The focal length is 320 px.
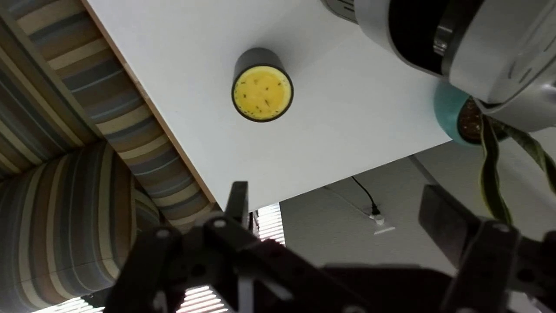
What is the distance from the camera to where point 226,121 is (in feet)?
1.939

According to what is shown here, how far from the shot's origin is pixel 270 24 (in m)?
0.506

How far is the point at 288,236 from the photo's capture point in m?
1.162

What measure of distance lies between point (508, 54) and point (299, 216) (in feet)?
3.458

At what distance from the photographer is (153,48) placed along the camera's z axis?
0.510 meters

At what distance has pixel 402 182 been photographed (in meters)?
1.090

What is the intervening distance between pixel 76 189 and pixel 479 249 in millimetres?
832

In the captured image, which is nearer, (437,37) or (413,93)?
(437,37)

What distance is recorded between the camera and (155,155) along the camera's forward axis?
0.673m

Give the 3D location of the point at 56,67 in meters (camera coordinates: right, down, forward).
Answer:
(-0.398, -0.163, 0.573)

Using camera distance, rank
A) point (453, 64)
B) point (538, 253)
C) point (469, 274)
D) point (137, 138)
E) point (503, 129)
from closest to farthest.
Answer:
point (469, 274)
point (538, 253)
point (453, 64)
point (503, 129)
point (137, 138)

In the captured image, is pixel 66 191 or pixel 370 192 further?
pixel 370 192

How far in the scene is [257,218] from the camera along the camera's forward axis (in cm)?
127.4

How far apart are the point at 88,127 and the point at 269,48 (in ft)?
1.922

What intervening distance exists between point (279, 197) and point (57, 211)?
0.507 meters

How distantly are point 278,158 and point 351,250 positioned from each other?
545mm

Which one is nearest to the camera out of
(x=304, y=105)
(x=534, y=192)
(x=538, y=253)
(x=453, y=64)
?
(x=538, y=253)

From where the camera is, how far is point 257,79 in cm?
45.4

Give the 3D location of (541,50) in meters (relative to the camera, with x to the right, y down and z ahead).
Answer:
(0.137, -0.056, 0.166)

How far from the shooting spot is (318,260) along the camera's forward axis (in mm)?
1063

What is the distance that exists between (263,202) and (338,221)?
19.07 inches

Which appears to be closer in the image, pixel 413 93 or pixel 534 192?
pixel 413 93

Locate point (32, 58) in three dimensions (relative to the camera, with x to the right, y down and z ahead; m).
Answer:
(-0.565, -0.230, 0.736)
